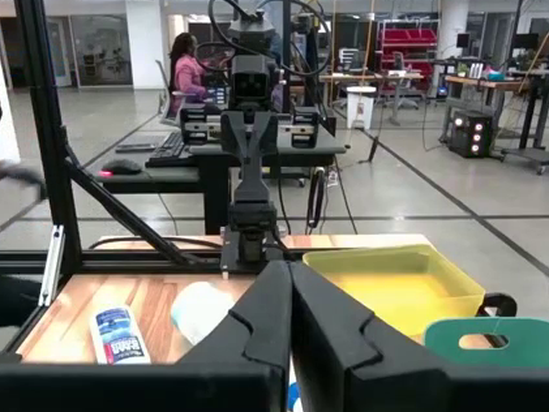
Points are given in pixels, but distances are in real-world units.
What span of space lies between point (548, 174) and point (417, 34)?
8.237 feet

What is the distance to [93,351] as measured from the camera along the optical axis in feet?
2.040

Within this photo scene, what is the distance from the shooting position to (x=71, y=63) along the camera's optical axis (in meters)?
5.512

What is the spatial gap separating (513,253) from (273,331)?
3363 millimetres

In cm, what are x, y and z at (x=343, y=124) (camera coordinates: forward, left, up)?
(670.8, -106.9, 127.5)

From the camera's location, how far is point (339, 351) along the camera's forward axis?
65mm

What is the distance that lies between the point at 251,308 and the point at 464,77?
6028 mm

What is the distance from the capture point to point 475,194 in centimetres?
408.6

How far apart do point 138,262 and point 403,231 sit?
2730 mm

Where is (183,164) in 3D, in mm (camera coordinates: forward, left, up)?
(1311, 287, 128)

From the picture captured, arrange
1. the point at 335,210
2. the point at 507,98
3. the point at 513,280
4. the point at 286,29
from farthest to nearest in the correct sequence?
1. the point at 507,98
2. the point at 335,210
3. the point at 513,280
4. the point at 286,29

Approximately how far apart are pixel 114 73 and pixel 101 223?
11.350 ft

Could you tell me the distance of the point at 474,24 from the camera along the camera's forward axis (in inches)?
230.84

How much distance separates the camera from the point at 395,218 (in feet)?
11.454

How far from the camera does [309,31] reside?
1386 millimetres

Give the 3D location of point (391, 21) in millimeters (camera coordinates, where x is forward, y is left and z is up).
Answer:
(5796, -1572, 2488)

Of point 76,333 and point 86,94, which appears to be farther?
point 86,94

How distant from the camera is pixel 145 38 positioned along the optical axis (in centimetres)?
555.8

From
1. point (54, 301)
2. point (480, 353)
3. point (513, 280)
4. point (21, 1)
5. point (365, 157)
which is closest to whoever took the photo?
point (480, 353)

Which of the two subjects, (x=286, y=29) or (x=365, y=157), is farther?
(x=365, y=157)

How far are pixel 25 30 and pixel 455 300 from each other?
81.4 cm

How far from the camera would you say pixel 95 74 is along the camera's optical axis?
561.2cm

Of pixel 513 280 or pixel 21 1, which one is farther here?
pixel 513 280
